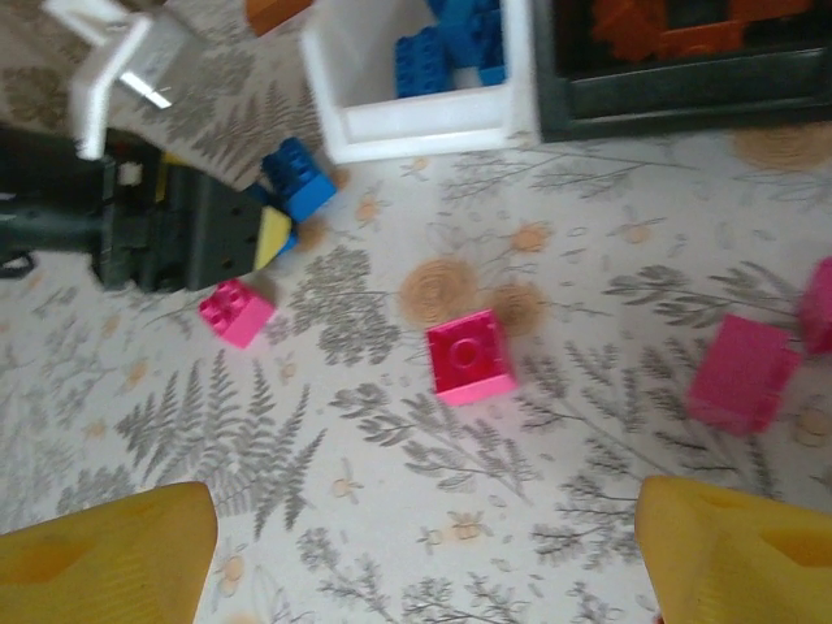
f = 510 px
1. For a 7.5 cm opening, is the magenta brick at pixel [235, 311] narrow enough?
Yes.
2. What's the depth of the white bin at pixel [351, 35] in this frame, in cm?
28.5 cm.
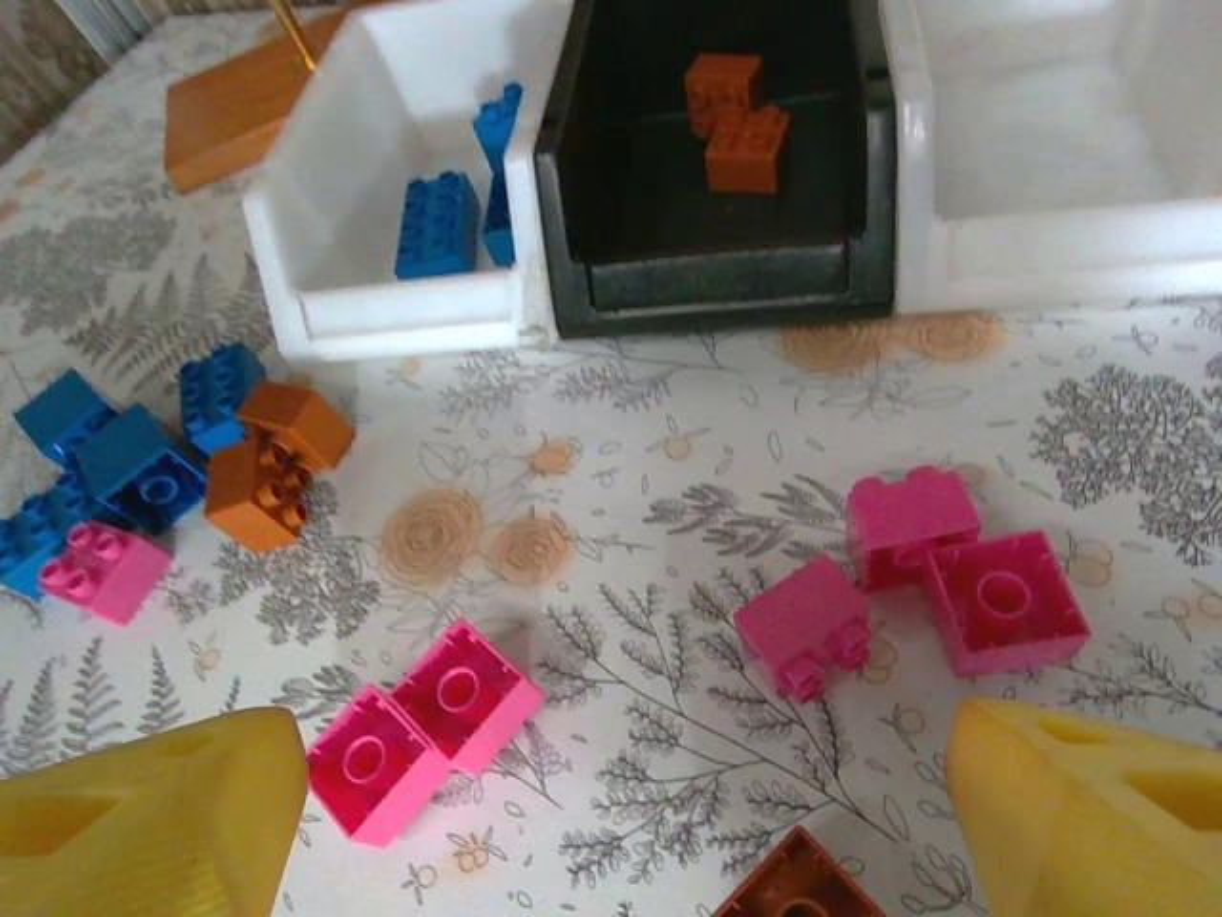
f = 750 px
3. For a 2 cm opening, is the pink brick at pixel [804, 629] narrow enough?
No.
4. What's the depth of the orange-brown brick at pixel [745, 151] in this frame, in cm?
32.4 cm.
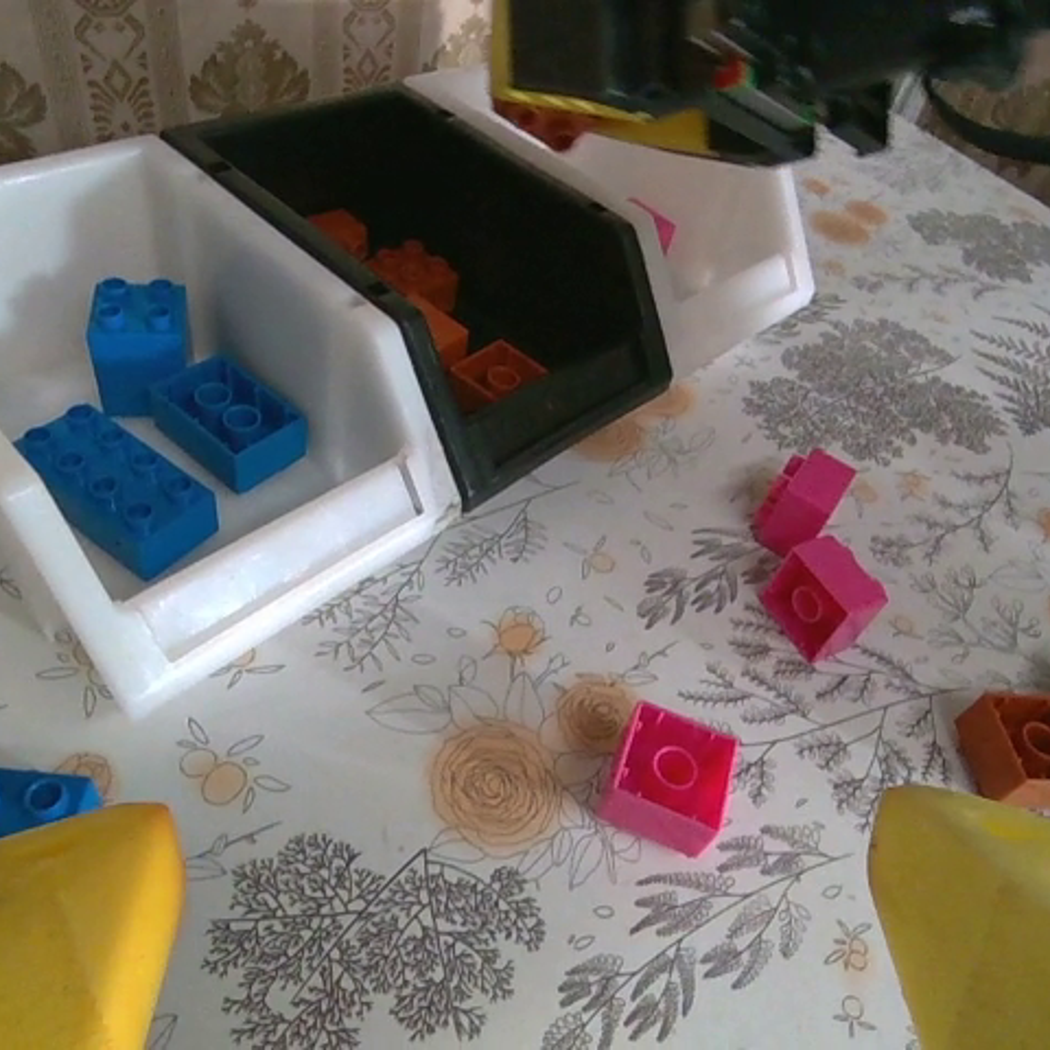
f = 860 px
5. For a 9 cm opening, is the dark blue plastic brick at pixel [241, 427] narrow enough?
Yes.
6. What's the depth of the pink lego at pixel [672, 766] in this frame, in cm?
24.7 cm.
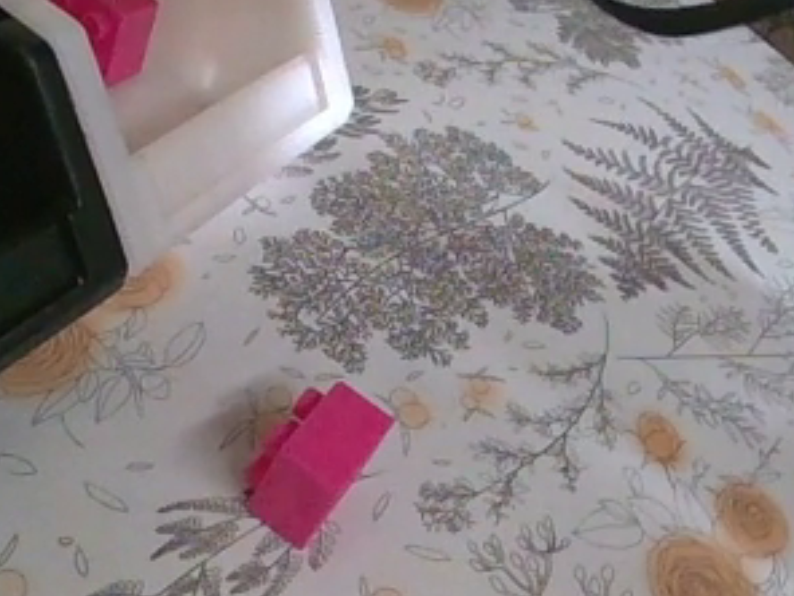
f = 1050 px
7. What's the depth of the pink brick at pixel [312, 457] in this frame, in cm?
26.5 cm.
